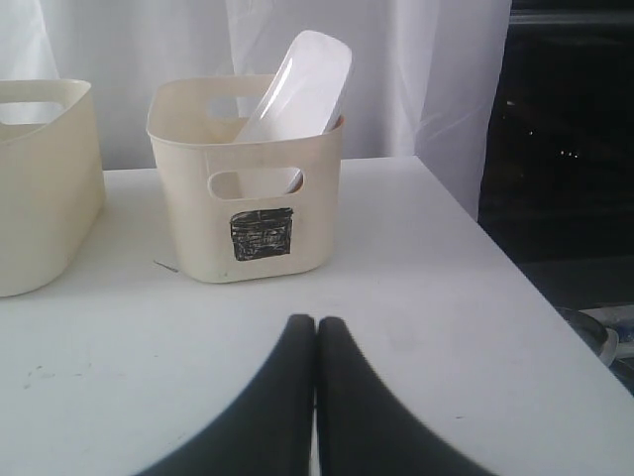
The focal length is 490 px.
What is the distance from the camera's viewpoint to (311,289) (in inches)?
17.75

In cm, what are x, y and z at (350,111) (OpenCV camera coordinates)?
(5.7, -17.2, 80.9)

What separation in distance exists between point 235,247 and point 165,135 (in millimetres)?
170

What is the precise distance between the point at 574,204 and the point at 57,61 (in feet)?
5.796

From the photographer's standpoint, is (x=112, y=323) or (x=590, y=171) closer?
(x=112, y=323)

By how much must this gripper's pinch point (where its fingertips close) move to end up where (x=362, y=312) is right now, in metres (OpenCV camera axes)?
(0.040, 0.051, 0.297)

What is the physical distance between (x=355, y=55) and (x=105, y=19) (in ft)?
1.184

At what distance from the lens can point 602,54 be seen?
1.367 meters

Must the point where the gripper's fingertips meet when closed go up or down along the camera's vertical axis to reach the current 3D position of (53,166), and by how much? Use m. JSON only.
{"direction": "up", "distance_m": 0.077}

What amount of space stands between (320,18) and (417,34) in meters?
0.146

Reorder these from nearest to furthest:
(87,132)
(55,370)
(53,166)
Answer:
(55,370) → (53,166) → (87,132)

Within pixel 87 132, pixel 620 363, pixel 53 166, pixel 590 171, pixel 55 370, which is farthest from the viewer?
pixel 590 171

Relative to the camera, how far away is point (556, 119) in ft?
5.355

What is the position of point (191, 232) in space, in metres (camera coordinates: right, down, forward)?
(-0.109, 0.015, 0.430)

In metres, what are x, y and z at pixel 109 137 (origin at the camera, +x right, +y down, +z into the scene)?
(-0.317, -0.120, 0.755)

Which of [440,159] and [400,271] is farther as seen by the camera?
[440,159]

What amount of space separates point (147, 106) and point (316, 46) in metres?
0.336

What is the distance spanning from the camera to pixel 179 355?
0.380 metres

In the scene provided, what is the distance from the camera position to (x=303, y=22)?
72.5 centimetres

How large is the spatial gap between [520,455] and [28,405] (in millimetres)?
325

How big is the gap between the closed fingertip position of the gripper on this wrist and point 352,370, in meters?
0.032

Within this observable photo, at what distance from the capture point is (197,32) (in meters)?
0.707

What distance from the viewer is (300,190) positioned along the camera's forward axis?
1.372 feet

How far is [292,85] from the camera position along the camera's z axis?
1.878ft

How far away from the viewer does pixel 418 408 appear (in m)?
0.327

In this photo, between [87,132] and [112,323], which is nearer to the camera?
[112,323]

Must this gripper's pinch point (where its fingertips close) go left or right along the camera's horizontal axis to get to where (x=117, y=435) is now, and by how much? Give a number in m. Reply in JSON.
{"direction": "left", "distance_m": 0.127}
